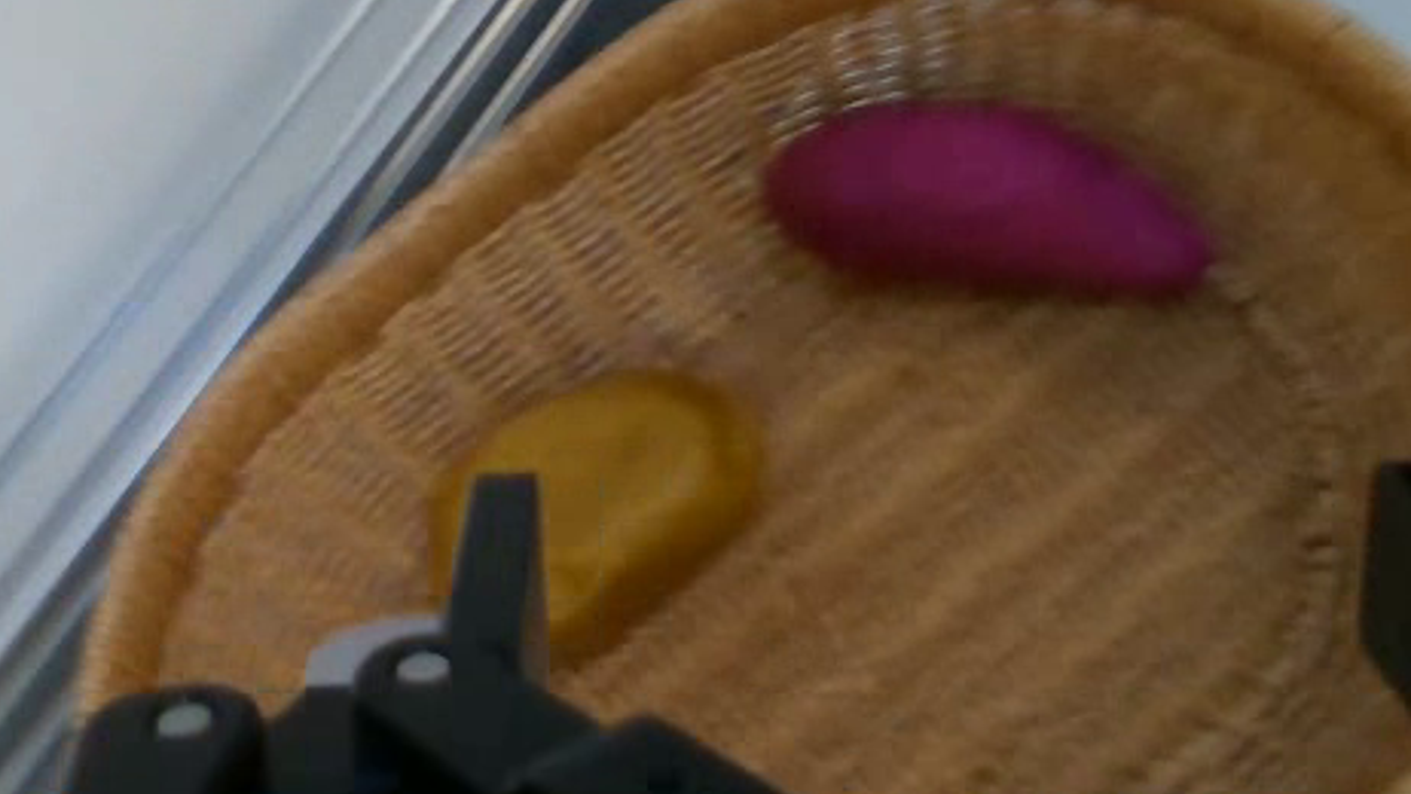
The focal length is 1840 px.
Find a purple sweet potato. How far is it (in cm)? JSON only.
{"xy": [899, 190], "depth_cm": 48.1}
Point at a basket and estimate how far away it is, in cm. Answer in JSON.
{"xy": [1042, 572], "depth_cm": 46.6}
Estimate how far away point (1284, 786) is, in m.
0.424
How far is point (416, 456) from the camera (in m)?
0.511
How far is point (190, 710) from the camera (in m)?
0.123
